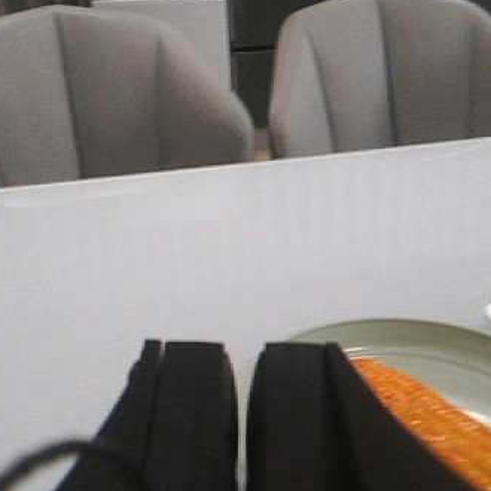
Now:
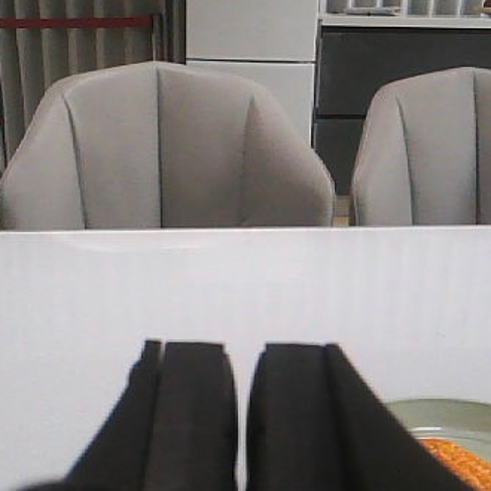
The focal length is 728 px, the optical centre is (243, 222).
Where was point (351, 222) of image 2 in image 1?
[273, 154]
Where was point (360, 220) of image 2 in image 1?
[281, 152]
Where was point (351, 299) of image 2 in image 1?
[276, 232]
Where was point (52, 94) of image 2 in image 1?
out of view
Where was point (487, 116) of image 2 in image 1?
[395, 37]
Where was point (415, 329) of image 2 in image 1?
[339, 255]
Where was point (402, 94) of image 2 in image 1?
[310, 22]
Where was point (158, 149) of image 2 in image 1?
[68, 97]
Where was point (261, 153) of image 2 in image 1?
[174, 93]
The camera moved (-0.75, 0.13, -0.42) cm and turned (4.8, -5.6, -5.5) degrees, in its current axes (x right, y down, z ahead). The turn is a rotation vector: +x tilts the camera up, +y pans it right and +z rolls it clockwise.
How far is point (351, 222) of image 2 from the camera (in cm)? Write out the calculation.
In image 1: (273, 154)
Lens distortion: small
Without the rotation = (273, 154) rotated by (-4.8, 5.6, 5.5) degrees = (348, 221)
Disparity in x = 348 - 351 = -3 px, too small to triangulate
Depth by eye ≈ 112.5 cm
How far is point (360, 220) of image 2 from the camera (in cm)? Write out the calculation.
In image 1: (281, 152)
Lens distortion: small
Without the rotation = (281, 152) rotated by (-4.8, 5.6, 5.5) degrees = (356, 220)
Disparity in x = 356 - 360 = -4 px, too small to triangulate
Depth by eye ≈ 111.6 cm
